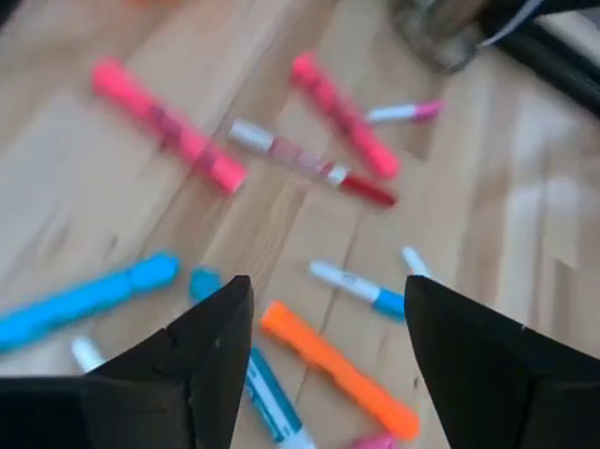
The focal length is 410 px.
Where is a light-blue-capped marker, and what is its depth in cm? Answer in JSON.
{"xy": [274, 406], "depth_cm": 22.2}
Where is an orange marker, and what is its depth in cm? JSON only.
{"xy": [281, 322], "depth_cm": 24.4}
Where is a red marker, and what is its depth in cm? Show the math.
Location: (252, 138)
Edges: (231, 127), (394, 203)
Size in the image = √((394 − 231)² + (203 − 127)²) = 180 px
Real size ≈ 13.6 cm
Distance = focal length × real size / size in the image = 410 × 13.6 / 180 = 31.0 cm
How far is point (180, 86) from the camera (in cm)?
29.3
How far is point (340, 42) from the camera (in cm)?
37.2
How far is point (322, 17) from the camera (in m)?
0.376
